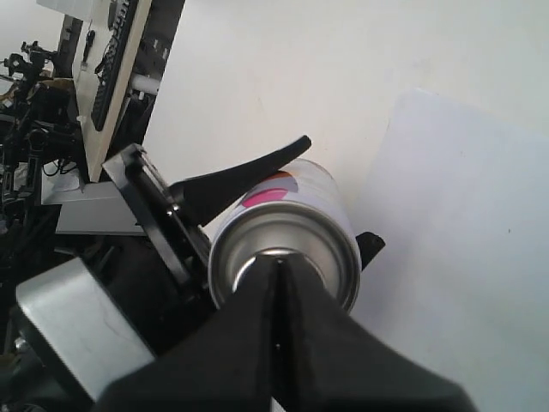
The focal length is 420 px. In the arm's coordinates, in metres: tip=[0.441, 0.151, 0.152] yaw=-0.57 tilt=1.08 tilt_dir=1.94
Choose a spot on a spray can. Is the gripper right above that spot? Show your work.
Spray can: pixel (296, 219)
Going straight down, the gripper lands at: (356, 305)
Gap right in the image ≈ -0.008 m
Gap up in the image ≈ 0.027 m
Image right, in the arm's axes = (cos(yaw), sin(yaw)) = (cos(-0.57), sin(-0.57)) = (0.842, -0.540)
Image up, in the arm's axes = (-sin(yaw), cos(yaw)) = (0.540, 0.842)
Move = gap right · image right + gap up · image up = -0.008 · (0.842, -0.540) + 0.027 · (0.540, 0.842) = (0.008, 0.027) m
Target = tip + move = (0.441, 0.151) + (0.008, 0.027) = (0.449, 0.178) m
Distance to move = √(0.008² + 0.027²) = 0.028 m
Lined up (within 0.02 m)? 0.028 ≥ 0.02, so no
